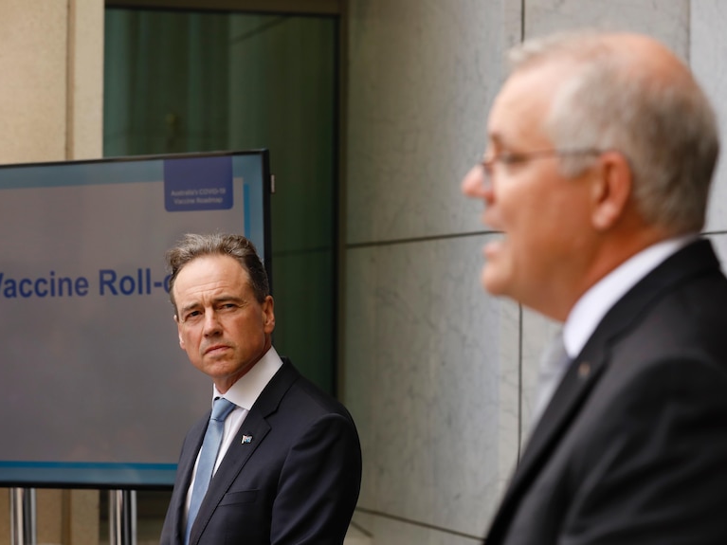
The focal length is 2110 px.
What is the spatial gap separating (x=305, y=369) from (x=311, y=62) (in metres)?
1.95

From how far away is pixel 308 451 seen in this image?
5.30m

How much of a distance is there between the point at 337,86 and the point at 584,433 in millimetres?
11333

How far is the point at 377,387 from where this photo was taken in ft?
41.6

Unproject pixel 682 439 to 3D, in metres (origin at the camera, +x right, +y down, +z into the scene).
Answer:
(0.32, 0.17, 2.11)

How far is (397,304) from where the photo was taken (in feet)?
40.1

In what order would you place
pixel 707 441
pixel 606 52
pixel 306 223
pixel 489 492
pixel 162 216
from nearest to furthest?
pixel 707 441, pixel 606 52, pixel 162 216, pixel 489 492, pixel 306 223

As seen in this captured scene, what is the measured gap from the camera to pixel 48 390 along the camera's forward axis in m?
9.03

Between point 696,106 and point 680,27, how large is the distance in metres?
7.36

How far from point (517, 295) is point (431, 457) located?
352 inches

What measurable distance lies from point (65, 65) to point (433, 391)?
264 centimetres

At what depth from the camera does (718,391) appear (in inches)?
84.4

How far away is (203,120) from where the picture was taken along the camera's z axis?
43.0 feet

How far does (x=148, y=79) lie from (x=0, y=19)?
7.14 feet

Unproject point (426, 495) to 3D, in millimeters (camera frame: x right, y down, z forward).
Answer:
(343, 1220, 11570)

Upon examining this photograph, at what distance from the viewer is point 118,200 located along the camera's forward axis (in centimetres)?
879

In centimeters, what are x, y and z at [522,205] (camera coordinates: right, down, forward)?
(19, -8, 253)

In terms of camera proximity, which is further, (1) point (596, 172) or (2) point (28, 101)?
(2) point (28, 101)

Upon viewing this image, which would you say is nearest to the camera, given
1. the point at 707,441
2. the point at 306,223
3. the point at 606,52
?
the point at 707,441

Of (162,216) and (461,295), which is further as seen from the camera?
(461,295)

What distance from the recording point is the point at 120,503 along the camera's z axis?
8977mm

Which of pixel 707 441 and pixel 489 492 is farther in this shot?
pixel 489 492

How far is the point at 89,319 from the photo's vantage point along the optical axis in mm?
8925
